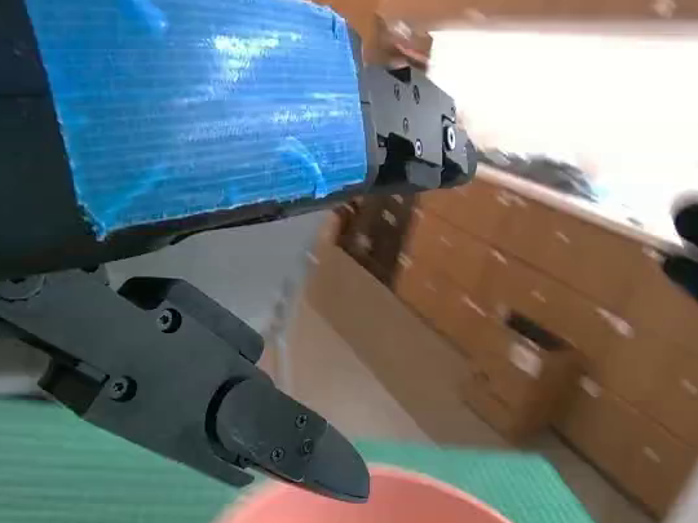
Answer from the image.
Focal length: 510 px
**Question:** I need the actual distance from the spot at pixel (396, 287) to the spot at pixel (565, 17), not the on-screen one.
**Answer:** 1.53 m

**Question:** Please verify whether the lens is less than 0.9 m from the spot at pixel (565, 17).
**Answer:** no

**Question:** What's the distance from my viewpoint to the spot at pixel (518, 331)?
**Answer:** 1.89 m

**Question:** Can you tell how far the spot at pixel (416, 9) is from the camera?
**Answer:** 2.88 m

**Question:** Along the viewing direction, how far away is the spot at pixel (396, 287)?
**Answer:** 2.85 m

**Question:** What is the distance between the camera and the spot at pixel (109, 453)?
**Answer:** 0.40 m

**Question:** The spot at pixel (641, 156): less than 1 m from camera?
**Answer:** no

